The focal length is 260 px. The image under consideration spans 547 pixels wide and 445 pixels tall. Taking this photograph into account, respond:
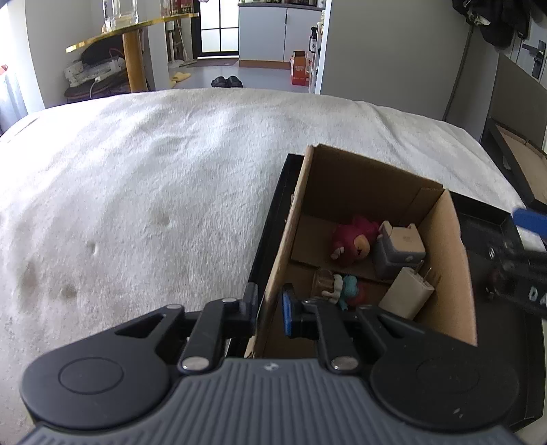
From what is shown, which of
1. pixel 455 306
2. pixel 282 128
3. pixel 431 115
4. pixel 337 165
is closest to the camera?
pixel 455 306

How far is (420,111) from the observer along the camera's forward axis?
1.41 m

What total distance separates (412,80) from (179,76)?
2.10 m

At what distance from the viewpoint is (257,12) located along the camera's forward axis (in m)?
1.91

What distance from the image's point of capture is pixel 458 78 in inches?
44.22

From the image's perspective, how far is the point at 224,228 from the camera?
0.971ft

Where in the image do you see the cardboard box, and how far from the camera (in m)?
[375,246], 0.251 m

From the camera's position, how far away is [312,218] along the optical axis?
295mm

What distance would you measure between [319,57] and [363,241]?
1615 mm

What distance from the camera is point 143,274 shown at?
0.818 feet

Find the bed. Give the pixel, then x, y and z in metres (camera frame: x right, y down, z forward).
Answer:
(137, 188), at (-0.198, -0.058, 0.341)

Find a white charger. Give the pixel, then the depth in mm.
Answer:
[407, 290], 186 mm

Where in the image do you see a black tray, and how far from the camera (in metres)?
[269, 233], 0.277 metres

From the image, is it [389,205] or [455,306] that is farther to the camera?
[389,205]

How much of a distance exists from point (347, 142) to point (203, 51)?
3.22 meters

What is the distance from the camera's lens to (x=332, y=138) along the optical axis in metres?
0.48

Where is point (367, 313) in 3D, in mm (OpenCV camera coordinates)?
(38, 33, 89)

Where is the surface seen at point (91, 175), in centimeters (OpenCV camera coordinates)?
(-32.5, -9.5, 37.3)

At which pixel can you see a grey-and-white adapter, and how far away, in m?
(398, 248), 0.218 m

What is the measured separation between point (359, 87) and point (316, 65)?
37.1 cm

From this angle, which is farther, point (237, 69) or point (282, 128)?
point (237, 69)

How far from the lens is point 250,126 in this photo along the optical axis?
0.49 meters
